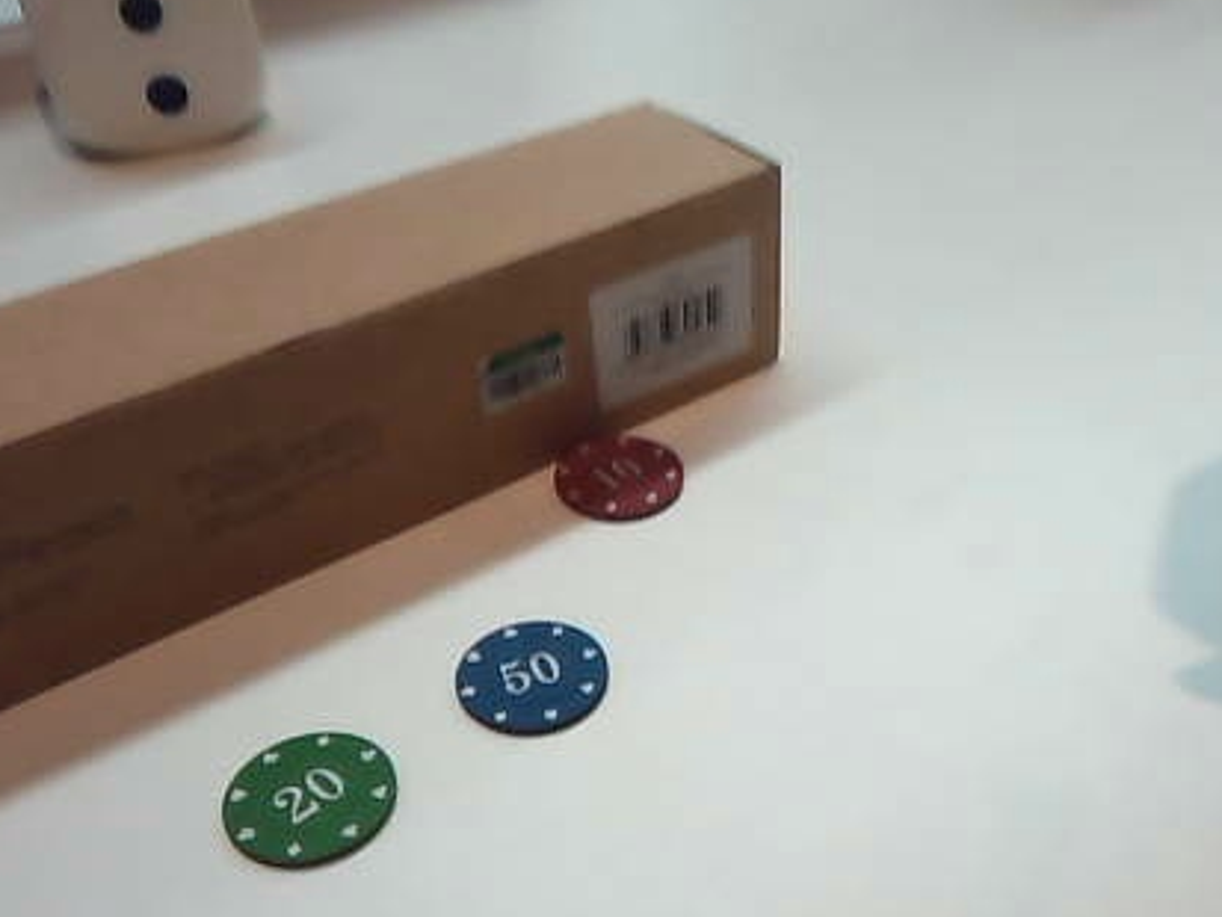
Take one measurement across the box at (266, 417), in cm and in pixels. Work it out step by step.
Actual size ≈ 9.1 cm
Edges: (189, 245), (331, 561)
Size in the image = sqrt((331 - 189)^2 + (561 - 245)^2) = 346 px
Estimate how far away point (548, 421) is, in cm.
39.7
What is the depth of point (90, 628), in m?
0.33
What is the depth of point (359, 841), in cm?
30.0
